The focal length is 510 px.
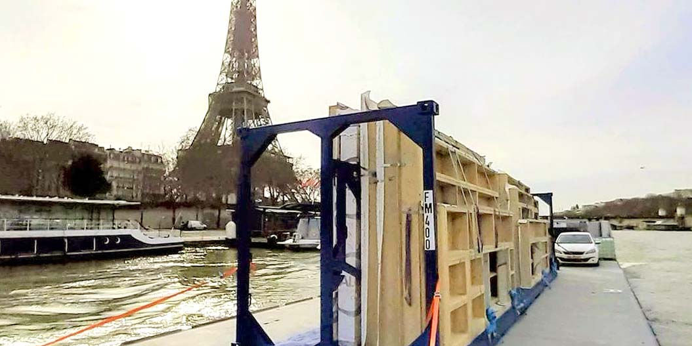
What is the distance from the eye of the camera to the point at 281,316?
8.21 m

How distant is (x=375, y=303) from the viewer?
187 inches

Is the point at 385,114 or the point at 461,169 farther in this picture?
the point at 461,169

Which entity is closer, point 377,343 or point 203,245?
point 377,343

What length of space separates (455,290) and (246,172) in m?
2.44

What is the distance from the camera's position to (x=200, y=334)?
22.5 feet

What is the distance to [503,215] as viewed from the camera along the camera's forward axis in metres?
7.49

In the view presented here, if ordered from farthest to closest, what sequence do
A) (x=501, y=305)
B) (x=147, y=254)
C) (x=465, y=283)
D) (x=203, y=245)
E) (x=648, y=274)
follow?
(x=203, y=245)
(x=147, y=254)
(x=648, y=274)
(x=501, y=305)
(x=465, y=283)

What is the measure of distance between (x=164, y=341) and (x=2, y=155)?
3652cm

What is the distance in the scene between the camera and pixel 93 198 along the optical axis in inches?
1587

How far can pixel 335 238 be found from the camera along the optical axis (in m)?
4.85

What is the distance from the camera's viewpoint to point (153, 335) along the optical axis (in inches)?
263

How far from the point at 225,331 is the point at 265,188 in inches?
1919

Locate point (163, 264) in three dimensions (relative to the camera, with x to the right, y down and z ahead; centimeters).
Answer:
(-815, 409, 2350)

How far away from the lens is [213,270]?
20.8 metres

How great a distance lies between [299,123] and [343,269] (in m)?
1.44

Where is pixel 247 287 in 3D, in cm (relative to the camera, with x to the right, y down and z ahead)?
(-96, 112, 512)

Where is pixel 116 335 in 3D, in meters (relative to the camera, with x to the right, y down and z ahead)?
(-3.69, 2.61, 8.57)

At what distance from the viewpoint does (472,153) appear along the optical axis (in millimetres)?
6531

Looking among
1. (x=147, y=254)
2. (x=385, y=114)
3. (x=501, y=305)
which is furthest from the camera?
(x=147, y=254)

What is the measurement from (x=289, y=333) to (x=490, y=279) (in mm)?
3169

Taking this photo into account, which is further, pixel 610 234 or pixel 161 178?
pixel 161 178

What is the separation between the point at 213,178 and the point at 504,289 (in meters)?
43.5
